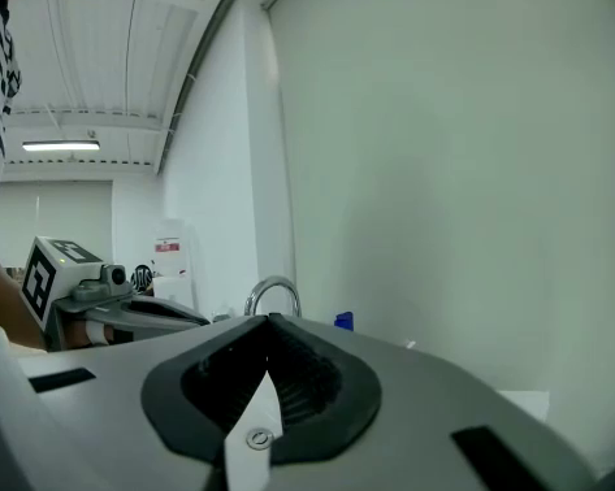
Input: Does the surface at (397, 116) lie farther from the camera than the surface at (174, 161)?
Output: no
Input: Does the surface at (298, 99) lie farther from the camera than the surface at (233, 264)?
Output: no
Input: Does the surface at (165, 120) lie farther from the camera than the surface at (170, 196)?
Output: no
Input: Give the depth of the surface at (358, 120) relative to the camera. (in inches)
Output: Close to 20.0 inches.
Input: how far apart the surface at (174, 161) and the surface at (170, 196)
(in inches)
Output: 19.7 inches
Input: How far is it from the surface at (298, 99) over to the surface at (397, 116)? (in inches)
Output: Somewhere around 16.7 inches.
